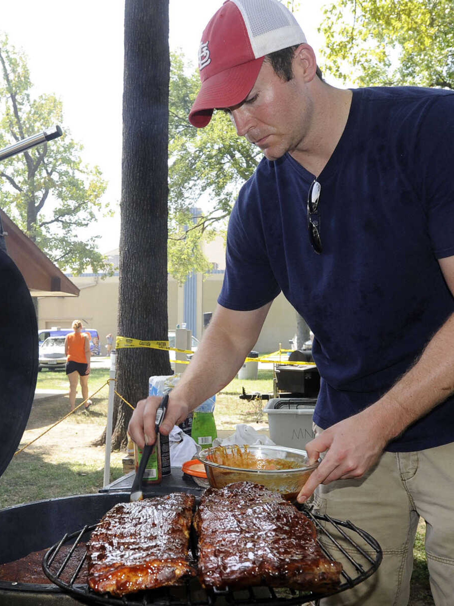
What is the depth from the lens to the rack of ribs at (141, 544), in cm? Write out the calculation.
Edge pixels: (88, 544), (189, 544)
Physical span parallel to the image plane ≈ 24.9 cm
Span in the image = 189 - 88 = 101 px
Focal length ≈ 570 px
Distance = focal length * physical span / span in the image = 570 * 24.9 / 101 = 140.5 cm
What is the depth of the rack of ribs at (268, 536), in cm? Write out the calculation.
Edge pixels: (198, 567), (341, 567)
Physical span parallel to the image plane ≈ 34.1 cm
Span in the image = 341 - 198 = 143 px
Distance = focal length * physical span / span in the image = 570 * 34.1 / 143 = 135.9 cm
